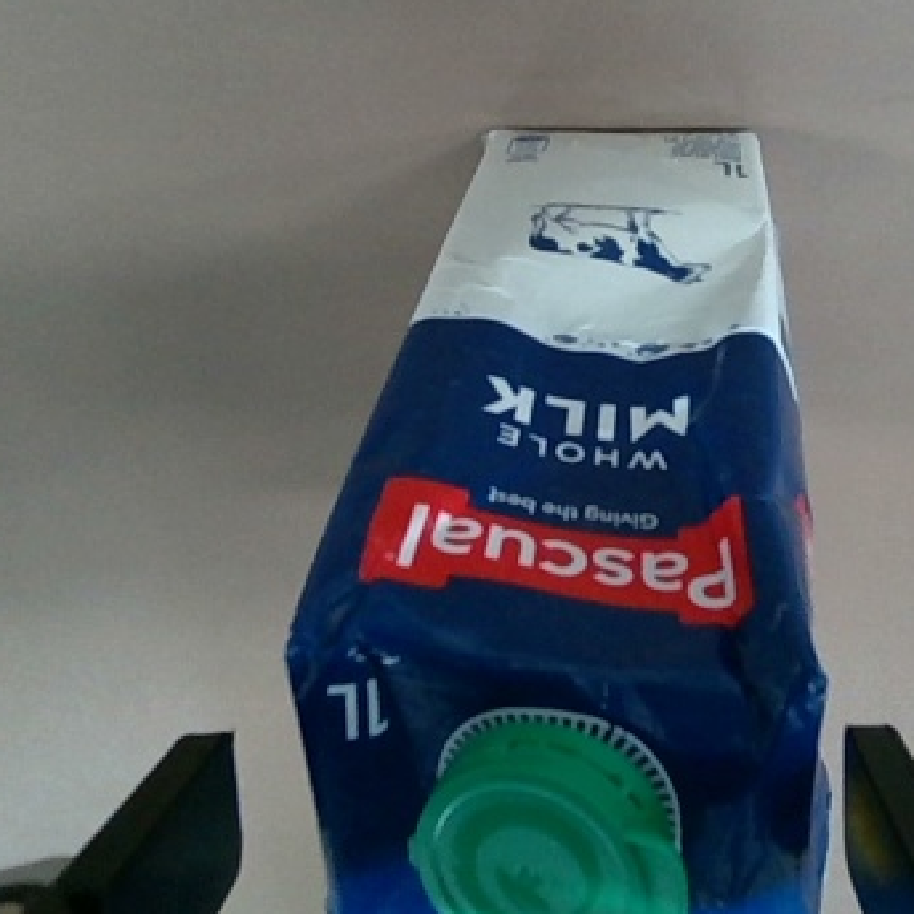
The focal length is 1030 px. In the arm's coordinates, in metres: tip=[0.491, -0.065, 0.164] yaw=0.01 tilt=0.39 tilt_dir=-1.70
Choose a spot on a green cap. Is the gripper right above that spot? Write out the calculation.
Green cap: pixel (546, 838)
Going straight down, the gripper lands at: (542, 745)
Gap right in the picture ≈ 0.005 m
Gap up in the picture ≈ 0.025 m (measured in the arm's xy plane; from this camera angle, the point appears below the landing spot)
Picture right, in the arm's axes = (cos(yaw), sin(yaw)) = (cos(0.01), sin(0.01)) = (1.000, 0.010)
Picture up, in the arm's axes = (-sin(yaw), cos(yaw)) = (-0.010, 1.000)
Move = gap right * picture right + gap up * picture up = 0.005 * (1.000, 0.010) + 0.025 * (-0.010, 1.000) = (0.005, 0.025) m
Target = tip + move = (0.491, -0.065) + (0.005, 0.025) = (0.496, -0.040) m
Distance to move = sqrt(0.005^2 + 0.025^2) = 0.025 m
Lined up (within 0.02 m)? 0.025 >= 0.02, so no
